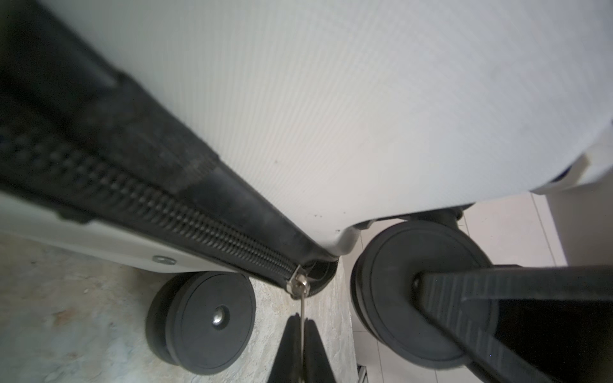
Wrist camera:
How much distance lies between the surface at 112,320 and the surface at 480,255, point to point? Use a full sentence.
The direct distance between the surface at 112,320 and the surface at 480,255 works out to 7.9 inches.
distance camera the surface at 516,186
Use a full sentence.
In camera coordinates, the surface at 516,186 has a depth of 2.4 inches.
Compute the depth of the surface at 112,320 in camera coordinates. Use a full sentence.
The camera is separated from the surface at 112,320 by 4.7 inches.
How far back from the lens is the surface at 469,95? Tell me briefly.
The depth of the surface at 469,95 is 1.7 inches.
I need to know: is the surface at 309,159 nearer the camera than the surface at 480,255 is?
yep
